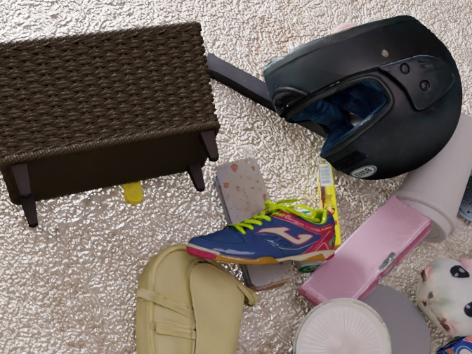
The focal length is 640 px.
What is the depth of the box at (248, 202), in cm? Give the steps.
Edges: (235, 160), (273, 288)
True size parallel to the image plane ≈ 21.6 cm
Size in the image = √((273 − 235)² + (288 − 160)²) = 134 px
Depth = focal length × true size / size in the image = 640 × 21.6 / 134 = 103.2 cm
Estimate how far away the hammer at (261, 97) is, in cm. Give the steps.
Edges: (206, 65), (320, 128)
True size parallel to the image plane ≈ 23.5 cm
Size in the image = √((320 − 206)² + (128 − 65)²) = 130 px
Depth = focal length × true size / size in the image = 640 × 23.5 / 130 = 115.7 cm
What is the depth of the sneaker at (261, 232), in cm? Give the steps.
Edges: (186, 244), (335, 232)
True size parallel to the image plane ≈ 22.1 cm
Size in the image = √((335 − 186)² + (244 − 232)²) = 149 px
Depth = focal length × true size / size in the image = 640 × 22.1 / 149 = 94.9 cm
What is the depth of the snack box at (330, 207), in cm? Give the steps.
Edges: (324, 163), (334, 247)
True size parallel to the image plane ≈ 14.4 cm
Size in the image = √((334 − 324)² + (247 − 163)²) = 85 px
Depth = focal length × true size / size in the image = 640 × 14.4 / 85 = 108.4 cm
